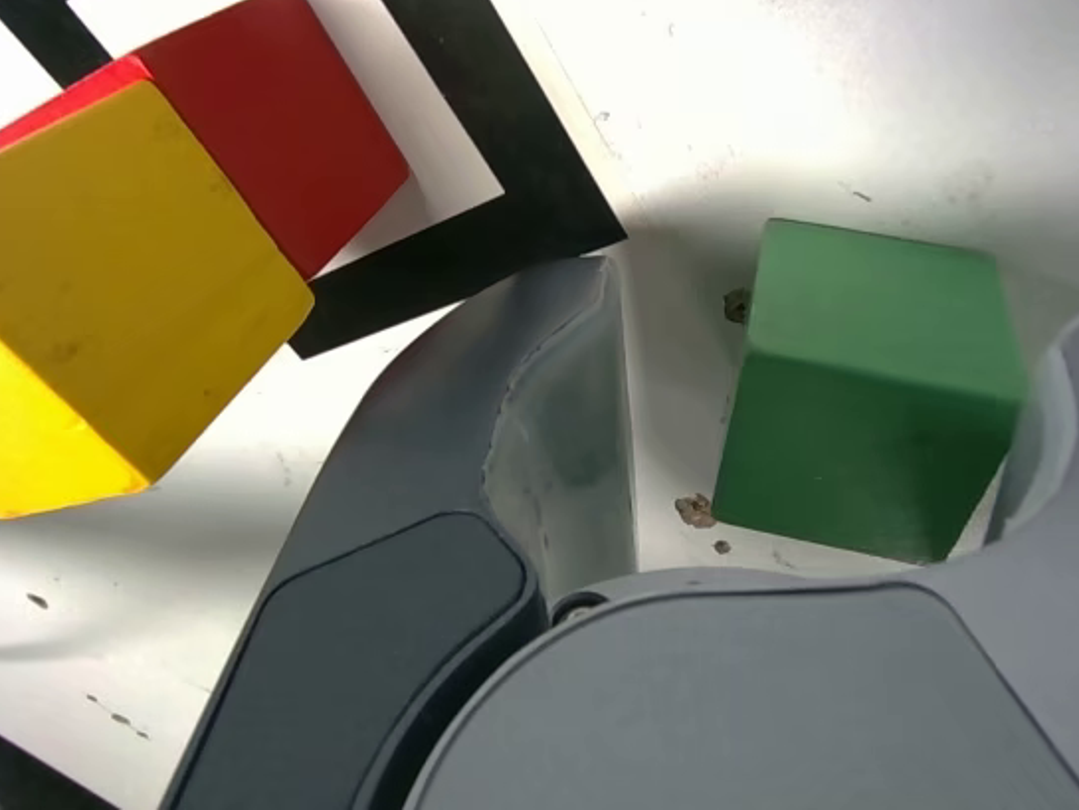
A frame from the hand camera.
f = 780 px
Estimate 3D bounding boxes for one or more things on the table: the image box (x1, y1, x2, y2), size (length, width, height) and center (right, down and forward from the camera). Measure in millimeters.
1. green cube: [715, 220, 1026, 562], [39, 37, 41], [54, -5, 129] mm

